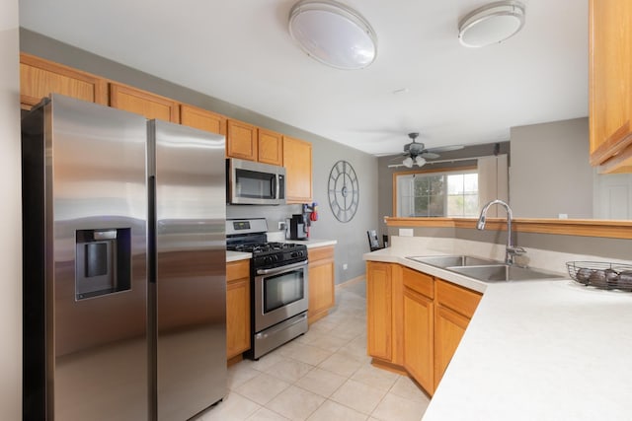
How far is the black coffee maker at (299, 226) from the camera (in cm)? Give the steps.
Edges: (299, 213), (299, 240)
True span ≈ 33.8 cm
Span in pixels = 240 − 213 = 27 px
Focal length ≈ 310 px
Depth = focal length × true span / span in pixels = 310 × 33.8 / 27 = 388.1 cm
